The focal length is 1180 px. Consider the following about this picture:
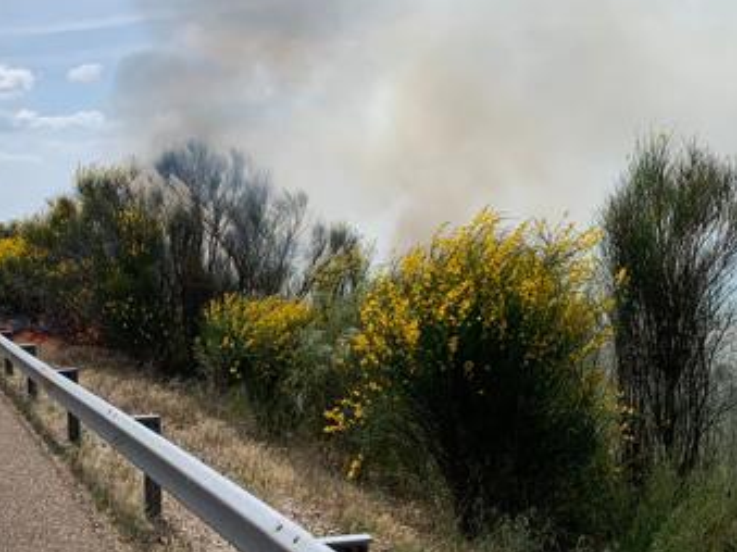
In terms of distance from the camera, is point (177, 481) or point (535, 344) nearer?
point (177, 481)

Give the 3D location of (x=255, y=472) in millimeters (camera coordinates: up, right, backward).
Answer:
(-1441, -837, -8743)

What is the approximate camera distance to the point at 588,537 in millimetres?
7753

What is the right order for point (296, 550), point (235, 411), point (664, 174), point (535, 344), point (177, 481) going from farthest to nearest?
point (235, 411) > point (664, 174) > point (535, 344) > point (177, 481) > point (296, 550)

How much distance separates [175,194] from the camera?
18730 mm

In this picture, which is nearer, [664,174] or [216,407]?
[664,174]

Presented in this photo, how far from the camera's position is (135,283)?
1779 centimetres

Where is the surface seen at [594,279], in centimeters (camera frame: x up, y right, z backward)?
(-2, 163, -876)

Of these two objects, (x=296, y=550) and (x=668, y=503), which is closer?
(x=296, y=550)

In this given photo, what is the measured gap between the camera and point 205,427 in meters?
11.3

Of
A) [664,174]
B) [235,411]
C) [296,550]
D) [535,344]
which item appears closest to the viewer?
[296,550]

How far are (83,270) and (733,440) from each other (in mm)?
14461

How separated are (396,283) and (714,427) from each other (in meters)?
2.47

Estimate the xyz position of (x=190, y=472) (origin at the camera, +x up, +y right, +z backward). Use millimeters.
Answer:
(-956, -871, -5770)

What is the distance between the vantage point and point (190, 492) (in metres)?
5.82

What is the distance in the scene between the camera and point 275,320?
12.4 m

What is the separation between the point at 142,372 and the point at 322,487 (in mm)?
8827

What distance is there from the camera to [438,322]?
759cm

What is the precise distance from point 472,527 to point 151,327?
35.1 ft

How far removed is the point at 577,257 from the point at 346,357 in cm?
327

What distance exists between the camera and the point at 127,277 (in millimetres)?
18009

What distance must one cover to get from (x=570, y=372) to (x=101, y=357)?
12.2 meters

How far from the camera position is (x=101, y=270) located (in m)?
19.5
